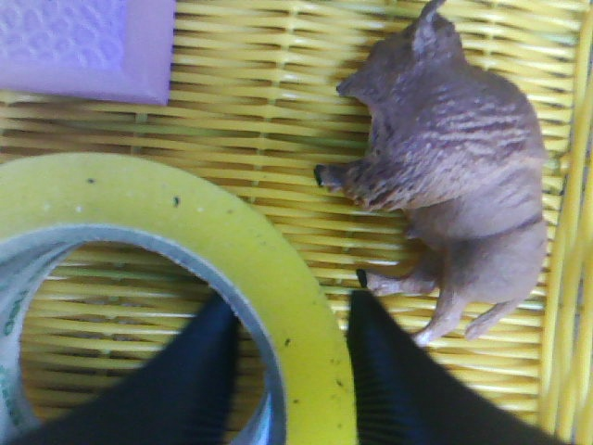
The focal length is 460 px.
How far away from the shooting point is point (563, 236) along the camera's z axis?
0.15 meters

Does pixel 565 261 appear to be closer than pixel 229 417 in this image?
No

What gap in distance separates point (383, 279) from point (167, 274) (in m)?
0.07

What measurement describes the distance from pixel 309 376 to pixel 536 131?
92 millimetres

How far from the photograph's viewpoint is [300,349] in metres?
0.10

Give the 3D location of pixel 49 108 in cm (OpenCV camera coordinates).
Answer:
(-7.4, -3.1, 13.9)

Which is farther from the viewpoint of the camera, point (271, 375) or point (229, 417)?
point (271, 375)

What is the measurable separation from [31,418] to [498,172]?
15.2 cm

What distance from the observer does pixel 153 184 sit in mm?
95

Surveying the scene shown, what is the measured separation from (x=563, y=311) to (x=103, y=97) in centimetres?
15.5

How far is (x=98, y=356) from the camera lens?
14.4 cm

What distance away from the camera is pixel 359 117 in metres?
0.15

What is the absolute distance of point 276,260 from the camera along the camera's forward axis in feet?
0.32

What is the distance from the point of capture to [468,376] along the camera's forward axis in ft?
0.49

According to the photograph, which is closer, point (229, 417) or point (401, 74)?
point (229, 417)

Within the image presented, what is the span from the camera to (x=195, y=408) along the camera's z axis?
6.4 centimetres

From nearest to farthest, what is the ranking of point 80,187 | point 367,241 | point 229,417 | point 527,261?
1. point 229,417
2. point 80,187
3. point 527,261
4. point 367,241

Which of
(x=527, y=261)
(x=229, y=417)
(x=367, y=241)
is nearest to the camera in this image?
(x=229, y=417)

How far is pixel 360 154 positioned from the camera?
148mm

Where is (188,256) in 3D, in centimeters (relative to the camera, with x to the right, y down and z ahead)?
(-2.2, 0.9, 9.6)

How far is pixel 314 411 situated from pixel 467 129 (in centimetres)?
8.1

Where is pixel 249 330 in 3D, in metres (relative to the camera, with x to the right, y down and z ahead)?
(-0.009, 0.024, 0.093)
